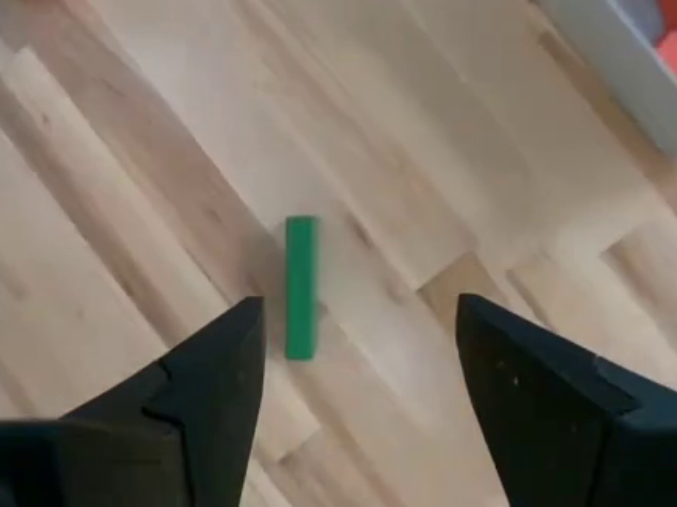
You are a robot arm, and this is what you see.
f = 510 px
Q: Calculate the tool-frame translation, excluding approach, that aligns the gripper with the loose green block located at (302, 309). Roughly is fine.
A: The gripper should go 2cm to the left and 8cm down.
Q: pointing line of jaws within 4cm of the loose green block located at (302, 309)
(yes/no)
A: no
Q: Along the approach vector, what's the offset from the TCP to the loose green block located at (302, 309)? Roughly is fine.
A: 14cm from the fingertips.
